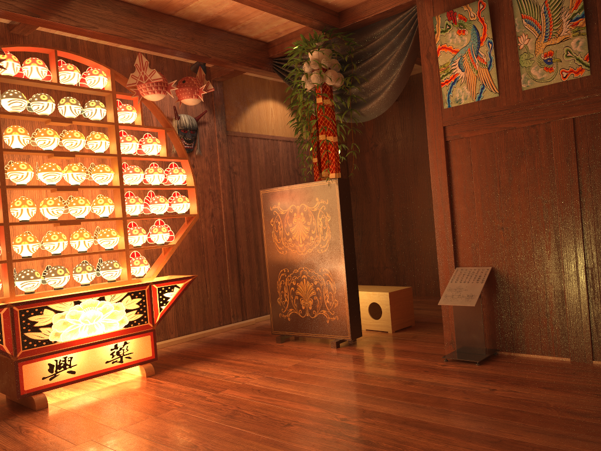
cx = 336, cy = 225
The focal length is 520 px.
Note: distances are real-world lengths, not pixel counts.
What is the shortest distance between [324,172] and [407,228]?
235 centimetres

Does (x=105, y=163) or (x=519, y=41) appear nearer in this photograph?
(x=519, y=41)

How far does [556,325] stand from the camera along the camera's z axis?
3091 mm

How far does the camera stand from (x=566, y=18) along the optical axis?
2911 mm

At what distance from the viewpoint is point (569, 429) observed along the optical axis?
2121 millimetres

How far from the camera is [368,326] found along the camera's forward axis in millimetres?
4352

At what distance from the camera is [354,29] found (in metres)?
4.02

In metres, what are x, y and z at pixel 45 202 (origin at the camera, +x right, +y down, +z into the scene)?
(-1.83, -0.15, 3.25)

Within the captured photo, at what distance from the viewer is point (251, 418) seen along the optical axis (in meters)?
2.55

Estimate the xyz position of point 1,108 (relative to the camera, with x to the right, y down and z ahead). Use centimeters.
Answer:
(-235, -82, 364)

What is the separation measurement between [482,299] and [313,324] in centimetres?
133

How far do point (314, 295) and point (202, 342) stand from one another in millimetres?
1171

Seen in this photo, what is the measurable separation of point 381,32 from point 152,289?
2.49 metres

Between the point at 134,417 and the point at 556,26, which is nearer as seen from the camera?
the point at 134,417

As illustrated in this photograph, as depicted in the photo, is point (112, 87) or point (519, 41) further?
point (112, 87)

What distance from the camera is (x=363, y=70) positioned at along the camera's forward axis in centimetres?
395

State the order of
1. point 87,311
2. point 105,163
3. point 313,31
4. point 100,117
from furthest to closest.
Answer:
1. point 105,163
2. point 313,31
3. point 100,117
4. point 87,311

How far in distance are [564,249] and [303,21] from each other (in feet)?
7.84

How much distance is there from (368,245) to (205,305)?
2345mm

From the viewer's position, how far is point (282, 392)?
9.53ft

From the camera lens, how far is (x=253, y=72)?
4492mm

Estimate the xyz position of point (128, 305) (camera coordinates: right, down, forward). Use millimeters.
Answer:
(-1394, 535, 3467)

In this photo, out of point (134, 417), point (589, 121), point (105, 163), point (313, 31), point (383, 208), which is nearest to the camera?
point (134, 417)
